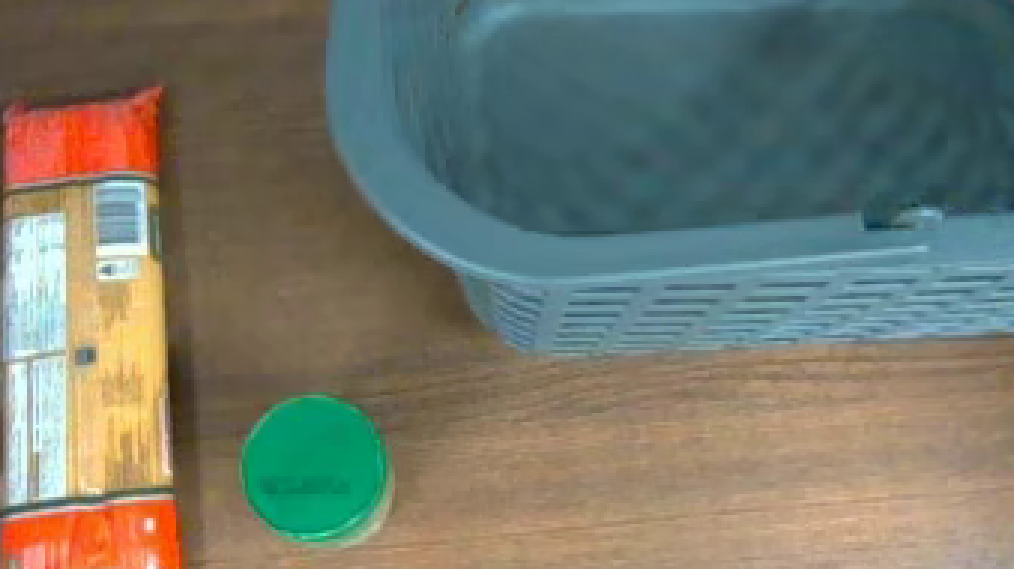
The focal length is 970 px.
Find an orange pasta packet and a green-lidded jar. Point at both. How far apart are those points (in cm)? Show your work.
Orange pasta packet: pixel (88, 513), depth ~ 48.6 cm
Green-lidded jar: pixel (315, 465), depth ~ 44.6 cm
Offset in the image plane ~ 12.7 cm
Depth offset = 48.6 - 44.6 = 4.0 cm
Total distance = sqrt(offset in the image plane**2 + depth offset**2) = sqrt(12.7**2 + 4.0**2) = 13.3 cm
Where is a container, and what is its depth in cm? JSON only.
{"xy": [898, 46], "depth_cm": 59.7}
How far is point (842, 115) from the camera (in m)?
0.580
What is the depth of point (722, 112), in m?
0.576
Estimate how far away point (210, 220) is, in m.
0.571
